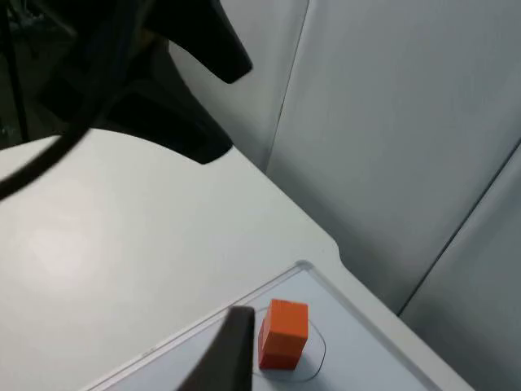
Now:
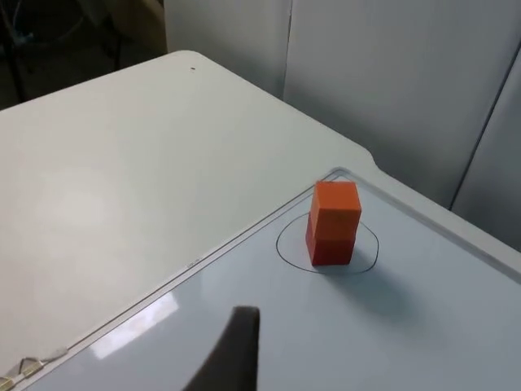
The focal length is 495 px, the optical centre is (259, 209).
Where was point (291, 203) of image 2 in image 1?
[253, 295]
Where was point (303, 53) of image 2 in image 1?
[290, 136]
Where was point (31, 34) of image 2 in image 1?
[41, 15]
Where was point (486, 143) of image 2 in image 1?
[439, 267]
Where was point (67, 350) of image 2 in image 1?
out of view
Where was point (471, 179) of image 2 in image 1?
[423, 292]
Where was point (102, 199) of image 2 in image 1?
[75, 268]
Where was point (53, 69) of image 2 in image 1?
[58, 56]
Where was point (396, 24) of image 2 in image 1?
[374, 141]
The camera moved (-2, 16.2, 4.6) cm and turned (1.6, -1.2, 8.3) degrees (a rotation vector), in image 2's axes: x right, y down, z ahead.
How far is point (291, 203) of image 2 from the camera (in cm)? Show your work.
Match in image 1: (253, 295)
Lens distortion: small
Corrected for the turn = (253, 295) rotated by (-1.6, 1.2, -8.3) degrees = (277, 309)
Parallax in y = 309 - 203 = 106 px
Pixels from centre = 309 - 209 = 100 px
Depth = (focal length × move down - pixels from centre × move ahead) / parallax = (495 × 16.2 - 100 × 4.6) / 106 = (8019 - 460) / 106 = 7559 / 106 = 71.3 cm
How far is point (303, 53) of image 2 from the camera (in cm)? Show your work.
Match in image 1: (290, 136)
Lens distortion: small
Corrected for the turn = (290, 136) rotated by (-1.6, 1.2, -8.3) degrees = (290, 145)
Parallax in y = 145 - 53 = 92 px
Pixels from centre = 145 - 209 = -64 px
Depth = (focal length × move down - pixels from centre × move ahead) / parallax = (495 × 16.2 - (-64) × 4.6) / 92 = (8019 - (-294.4)) / 92 = 8313.4 / 92 = 90.4 cm
